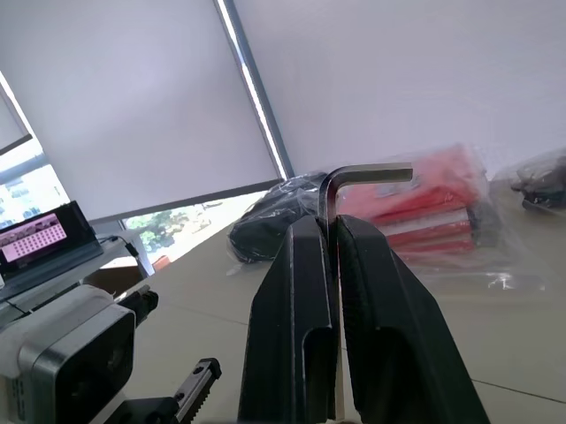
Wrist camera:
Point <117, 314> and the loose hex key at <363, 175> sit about 0.125 m from each other.
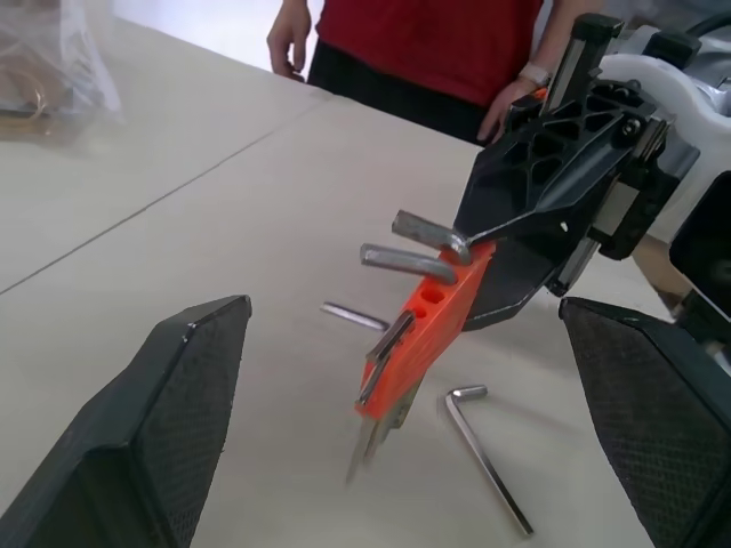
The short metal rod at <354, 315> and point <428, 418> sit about 0.067 m from each other.
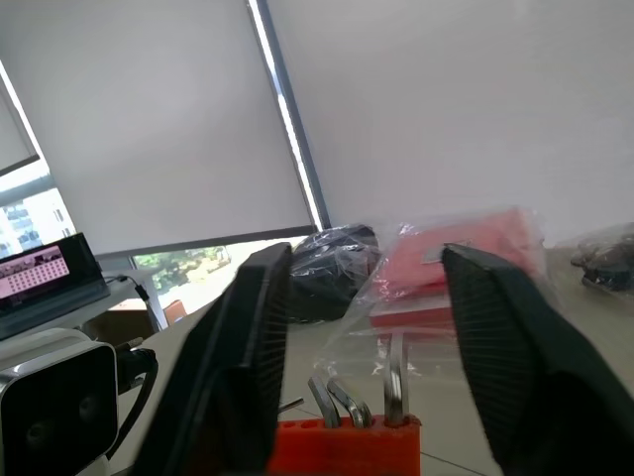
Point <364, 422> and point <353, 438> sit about 0.005 m from each other.
